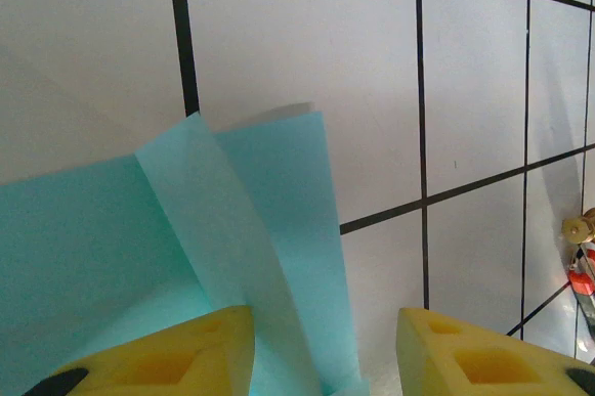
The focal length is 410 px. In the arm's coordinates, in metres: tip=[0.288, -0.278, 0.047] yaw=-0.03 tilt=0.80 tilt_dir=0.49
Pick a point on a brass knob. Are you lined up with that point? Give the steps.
Brass knob: at (593, 226)
Going straight down, the gripper lands at: (248, 288)
Error right in the picture: about 0.263 m
Error up in the picture: about -0.017 m (as if seen from straight overhead; perspective puts the point's pixel above the landing spot)
Picture right, in the arm's axes = (cos(yaw), sin(yaw)) = (cos(-0.03), sin(-0.03)) = (1.000, -0.030)
Picture up, in the arm's axes = (-sin(yaw), cos(yaw)) = (0.030, 1.000)
Move = error right * picture right + error up * picture up = 0.263 * (1.000, -0.030) + (-0.017) * (0.030, 1.000) = (0.262, -0.025) m
Target = tip + move = (0.288, -0.278) + (0.262, -0.025) = (0.550, -0.303) m
Length of the move = sqrt(0.262^2 + (-0.025)^2) = 0.263 m
Lined up (within 0.02 m)? 0.263 >= 0.02, so no
